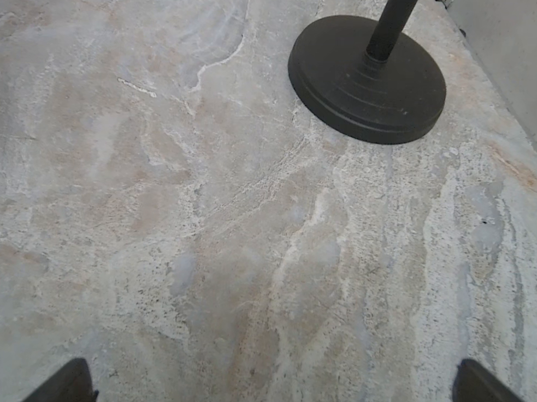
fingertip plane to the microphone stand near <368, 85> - 177 mm.
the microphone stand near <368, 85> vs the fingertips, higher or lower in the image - Higher.
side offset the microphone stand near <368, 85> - 65 mm right.
